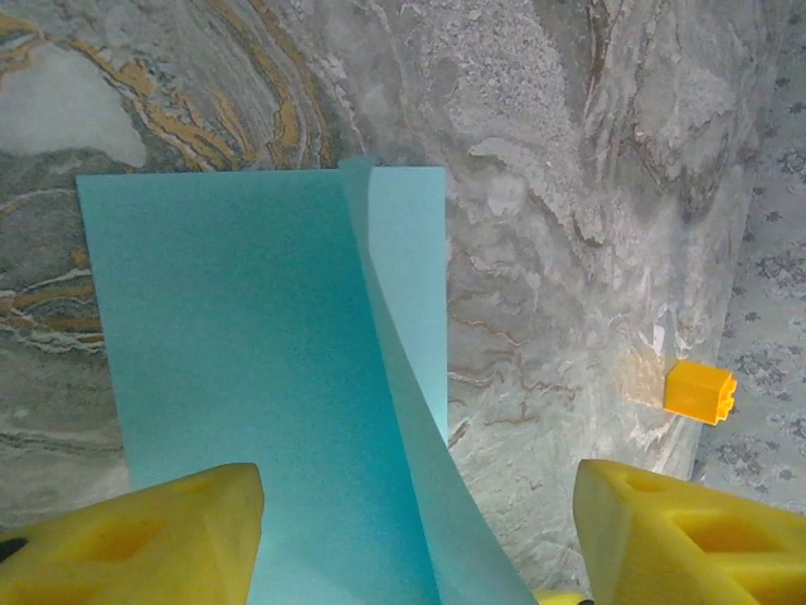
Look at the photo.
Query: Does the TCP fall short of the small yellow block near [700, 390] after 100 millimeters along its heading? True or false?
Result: true
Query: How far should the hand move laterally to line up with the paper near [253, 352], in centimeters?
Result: left: 3.6 centimeters
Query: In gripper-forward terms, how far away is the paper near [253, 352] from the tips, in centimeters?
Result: 2.5 centimeters
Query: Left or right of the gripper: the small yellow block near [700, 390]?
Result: right
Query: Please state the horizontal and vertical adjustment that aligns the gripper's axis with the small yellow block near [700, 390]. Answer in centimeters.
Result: right: 21.9 centimeters and down: 15.0 centimeters
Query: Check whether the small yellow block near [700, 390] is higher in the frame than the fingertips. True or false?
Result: true
